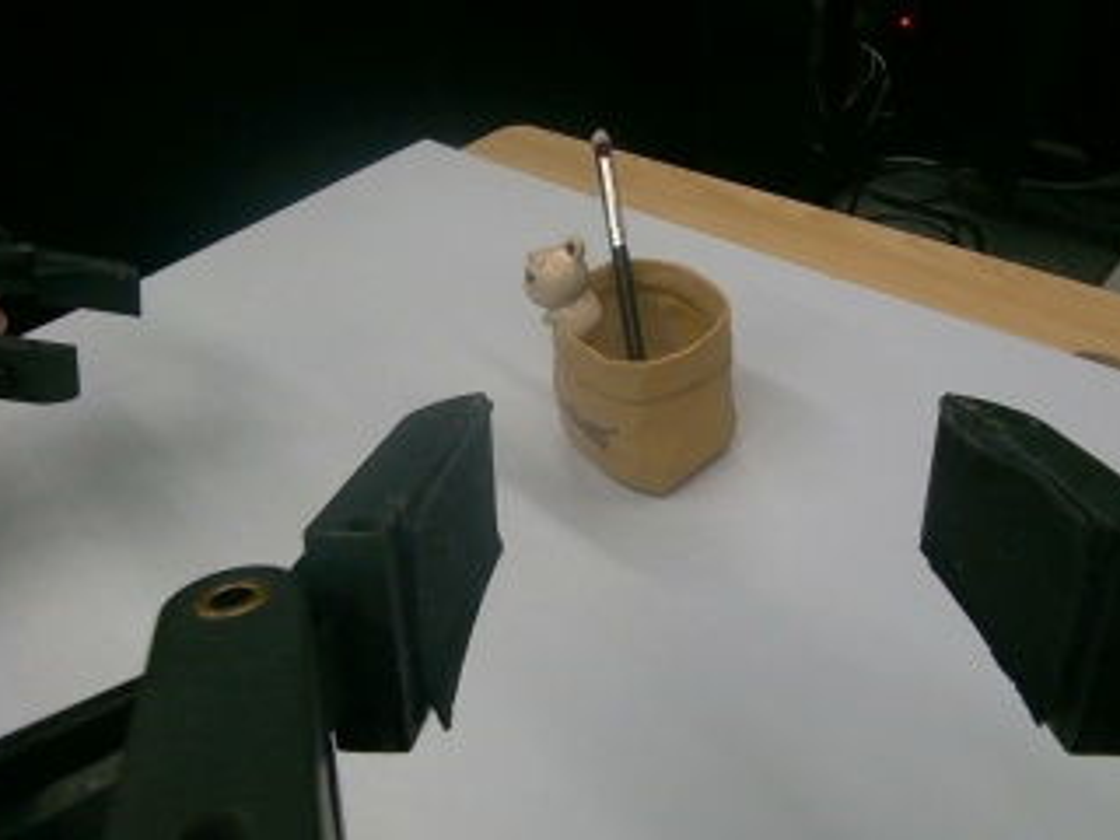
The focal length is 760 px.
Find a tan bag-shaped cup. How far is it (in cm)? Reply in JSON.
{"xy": [645, 411], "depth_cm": 30.1}
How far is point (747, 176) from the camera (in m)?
1.740
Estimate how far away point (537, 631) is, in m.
0.296
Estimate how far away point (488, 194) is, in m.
0.574
